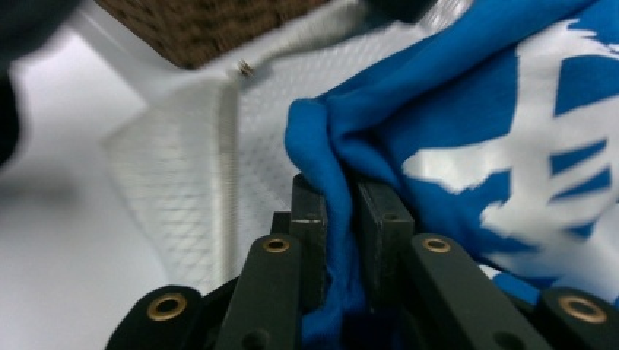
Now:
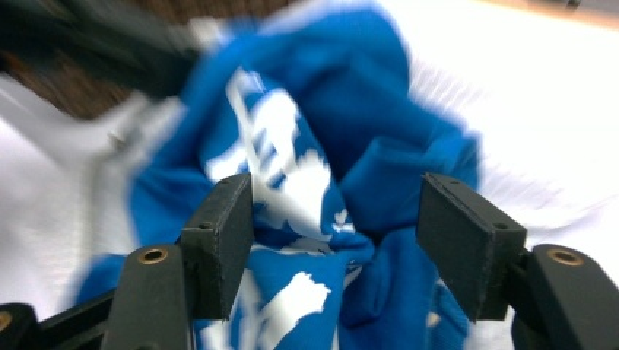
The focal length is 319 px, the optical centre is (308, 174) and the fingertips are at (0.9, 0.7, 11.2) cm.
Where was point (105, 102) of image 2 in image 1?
[209, 51]
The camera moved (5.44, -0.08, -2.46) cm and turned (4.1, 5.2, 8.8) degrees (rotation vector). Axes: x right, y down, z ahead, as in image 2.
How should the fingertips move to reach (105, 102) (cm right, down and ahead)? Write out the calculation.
Same point in image 1: (209, 51)
Lens distortion: small
Without the rotation = (209, 51) rotated by (-4.1, -5.2, -8.8) degrees = (163, 91)
Parallax in x = 163 - 105 = 58 px
Pixels from centre = 163 - 308 = -145 px
Depth = (focal length × move right - pixels from centre × move ahead) / parallax = (319 × 5.44 - (-145) × (-2.46)) / 58 = (1735.36 - 356.7) / 58 = 1378.66 / 58 = 23.8 cm
Right of the camera ≈ -15.3 cm
Down from the camera ≈ -5.4 cm
From the fingertips = (right, down, depth) - fingertips = (-15.3, -5.4, 23.8) - (0.9, 0.7, 11.2) = (-16.2, -6.1, 12.6) cm
Between the fingers? no
